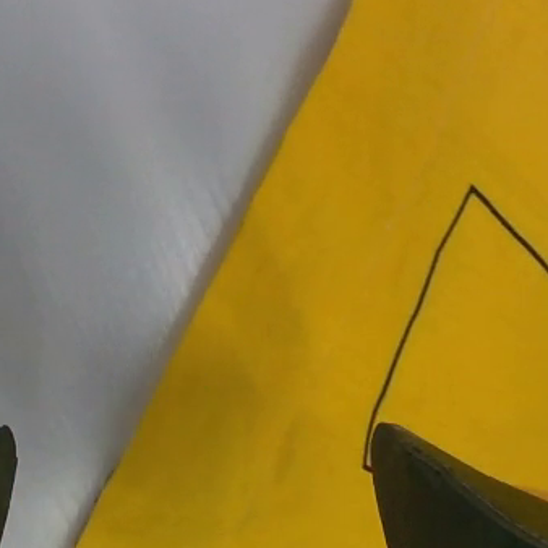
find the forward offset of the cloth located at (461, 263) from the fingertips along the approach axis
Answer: 6.4 centimeters
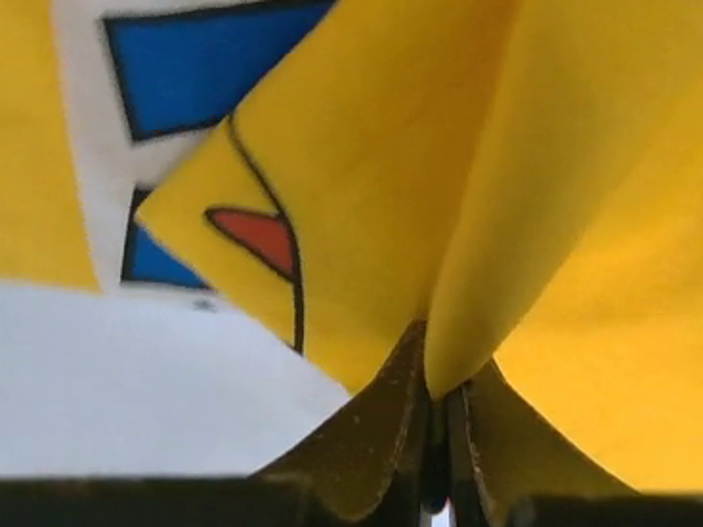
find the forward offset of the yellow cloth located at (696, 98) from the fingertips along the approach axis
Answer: 2.0 centimeters
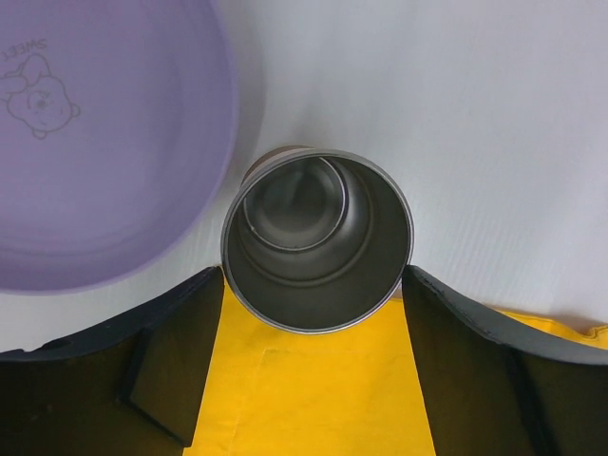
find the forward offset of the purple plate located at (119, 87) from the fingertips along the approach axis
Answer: 9.2 centimeters
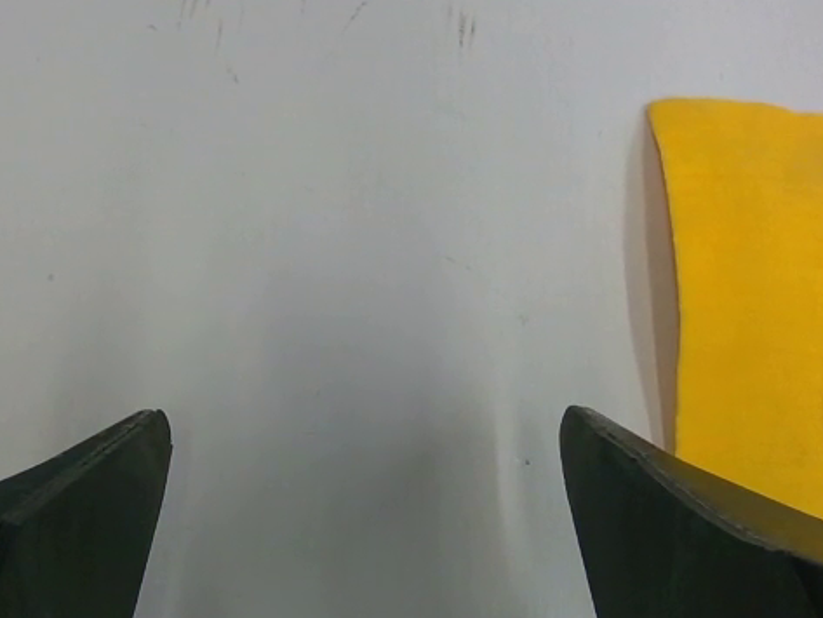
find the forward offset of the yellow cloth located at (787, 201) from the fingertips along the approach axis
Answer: 8.1 centimeters
